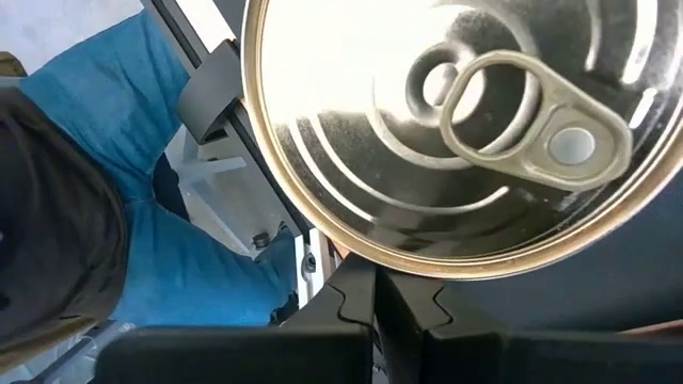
1. What depth does the camera see the spot at pixel (453, 153) at?
1: 0.224 metres
2: 0.102 metres
2
2. Is the spot at pixel (30, 18) or the spot at pixel (284, 118) the nearer one?
1: the spot at pixel (284, 118)
2: the spot at pixel (30, 18)
1
3. distance camera the spot at pixel (282, 132)
1: 0.266 metres
2: 0.059 metres
3: 0.161 metres
4: 0.097 metres
4
4. I want to know how far the spot at pixel (559, 166) is from the camera.
1: 0.088 metres
2: 0.290 metres
3: 0.160 metres
1
5. Depth reading at the spot at pixel (437, 182)?
1: 0.103 metres
2: 0.015 metres
3: 0.055 metres
4: 0.029 metres
1
6. Please estimate how far the spot at pixel (292, 162) lies from the spot at pixel (437, 182).
1: 0.006 metres
2: 0.022 metres
3: 0.011 metres
4: 0.043 metres
4
7. How far does the spot at pixel (292, 162) lie from the point of view of this shot?
1: 0.097 metres
2: 0.048 metres
3: 0.196 metres
1
